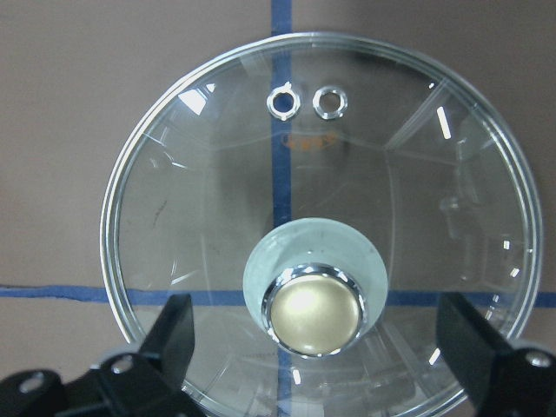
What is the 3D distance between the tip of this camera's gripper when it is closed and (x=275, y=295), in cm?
1.8

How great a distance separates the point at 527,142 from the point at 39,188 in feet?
0.89

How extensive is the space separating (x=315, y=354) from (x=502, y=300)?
13.1cm

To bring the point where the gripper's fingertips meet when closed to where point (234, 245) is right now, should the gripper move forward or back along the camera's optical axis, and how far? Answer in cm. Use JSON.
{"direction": "forward", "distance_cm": 7.8}

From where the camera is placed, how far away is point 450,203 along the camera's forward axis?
0.22 meters

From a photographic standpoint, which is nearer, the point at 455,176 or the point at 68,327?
the point at 455,176

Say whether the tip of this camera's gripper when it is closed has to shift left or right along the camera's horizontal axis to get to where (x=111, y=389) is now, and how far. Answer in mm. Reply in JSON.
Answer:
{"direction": "left", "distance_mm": 50}

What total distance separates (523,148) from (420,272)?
0.283ft

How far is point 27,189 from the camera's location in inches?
9.27

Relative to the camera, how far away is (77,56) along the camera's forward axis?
215 millimetres

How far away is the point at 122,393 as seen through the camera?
0.293 feet

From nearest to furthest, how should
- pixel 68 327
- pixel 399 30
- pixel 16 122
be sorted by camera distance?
1. pixel 399 30
2. pixel 16 122
3. pixel 68 327

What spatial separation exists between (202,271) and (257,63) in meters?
0.12

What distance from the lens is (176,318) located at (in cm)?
12.5

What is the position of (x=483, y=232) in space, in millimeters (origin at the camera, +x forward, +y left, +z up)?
(227, -111, -14)

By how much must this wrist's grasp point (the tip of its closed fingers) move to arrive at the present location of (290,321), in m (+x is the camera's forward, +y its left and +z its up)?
(0.010, 0.009, -0.009)

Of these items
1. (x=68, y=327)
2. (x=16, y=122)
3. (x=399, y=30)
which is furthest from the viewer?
(x=68, y=327)

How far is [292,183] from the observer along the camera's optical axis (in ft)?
0.74

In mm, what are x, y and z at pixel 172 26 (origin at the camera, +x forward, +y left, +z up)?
(209, 58, 93)

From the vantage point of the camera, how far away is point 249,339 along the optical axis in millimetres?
252

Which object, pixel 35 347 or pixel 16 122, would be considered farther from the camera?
pixel 35 347

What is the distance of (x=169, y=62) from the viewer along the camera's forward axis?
213 mm

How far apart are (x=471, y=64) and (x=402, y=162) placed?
0.06 m

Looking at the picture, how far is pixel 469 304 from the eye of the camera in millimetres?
133

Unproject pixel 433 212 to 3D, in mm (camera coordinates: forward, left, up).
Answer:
(226, -82, -3)

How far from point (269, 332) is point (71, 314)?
0.15m
